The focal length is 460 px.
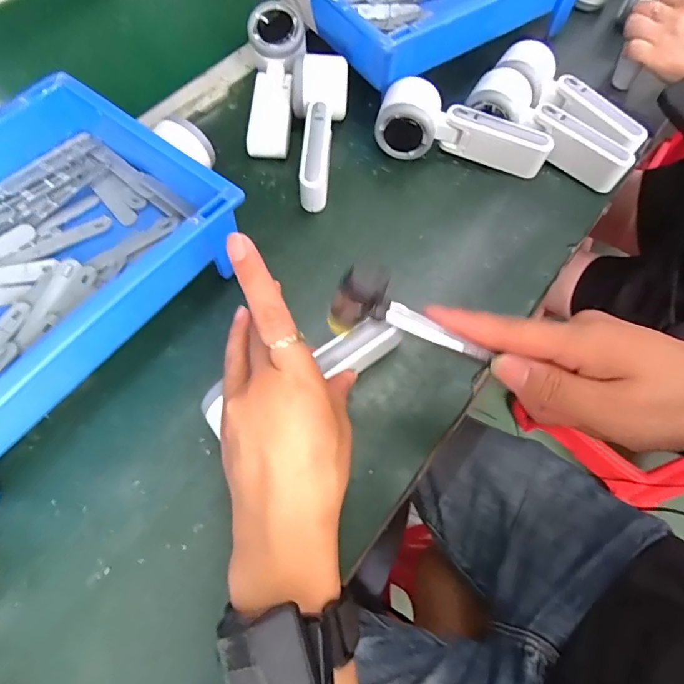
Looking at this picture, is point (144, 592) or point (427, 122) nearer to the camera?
point (144, 592)

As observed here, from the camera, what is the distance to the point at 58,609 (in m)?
0.301

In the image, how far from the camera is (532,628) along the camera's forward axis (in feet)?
1.351

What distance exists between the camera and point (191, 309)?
385mm

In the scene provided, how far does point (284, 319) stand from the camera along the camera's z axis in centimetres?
25.5

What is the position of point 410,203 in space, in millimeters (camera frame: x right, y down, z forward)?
(67, -135, 446)

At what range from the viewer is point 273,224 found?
43.3 centimetres

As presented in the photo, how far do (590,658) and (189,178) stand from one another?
505mm

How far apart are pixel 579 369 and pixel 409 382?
0.149m

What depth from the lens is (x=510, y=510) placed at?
1.592 feet

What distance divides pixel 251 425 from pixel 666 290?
602 millimetres

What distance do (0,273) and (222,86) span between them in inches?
12.56

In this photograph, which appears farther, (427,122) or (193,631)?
(427,122)

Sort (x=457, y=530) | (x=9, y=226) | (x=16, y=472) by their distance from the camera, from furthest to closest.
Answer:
(x=457, y=530)
(x=9, y=226)
(x=16, y=472)

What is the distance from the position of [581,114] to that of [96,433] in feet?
1.705

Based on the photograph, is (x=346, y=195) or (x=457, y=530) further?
(x=457, y=530)

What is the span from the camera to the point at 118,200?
0.398m

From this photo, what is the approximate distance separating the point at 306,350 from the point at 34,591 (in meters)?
0.250

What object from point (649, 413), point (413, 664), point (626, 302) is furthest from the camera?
point (626, 302)

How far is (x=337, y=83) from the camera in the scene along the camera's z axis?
46.9 cm

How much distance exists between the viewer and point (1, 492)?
32.9 cm

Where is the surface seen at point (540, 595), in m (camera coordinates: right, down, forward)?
(0.186, 0.238, 0.429)

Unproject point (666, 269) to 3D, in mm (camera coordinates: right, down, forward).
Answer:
(424, -95, 599)
